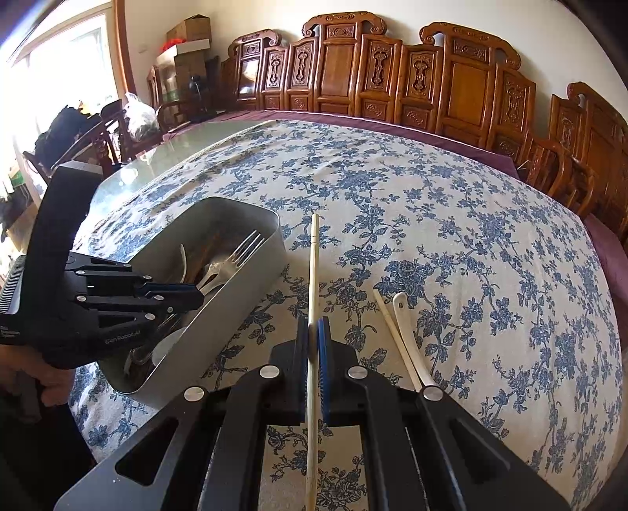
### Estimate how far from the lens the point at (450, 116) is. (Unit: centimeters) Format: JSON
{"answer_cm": 85.1}

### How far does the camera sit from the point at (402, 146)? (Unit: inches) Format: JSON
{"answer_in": 19.0}

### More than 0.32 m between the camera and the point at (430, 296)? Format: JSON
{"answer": false}

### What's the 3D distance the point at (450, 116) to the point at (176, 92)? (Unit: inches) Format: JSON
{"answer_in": 72.6}

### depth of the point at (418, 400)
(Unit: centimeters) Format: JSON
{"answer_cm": 6.5}

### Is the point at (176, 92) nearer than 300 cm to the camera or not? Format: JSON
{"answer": true}

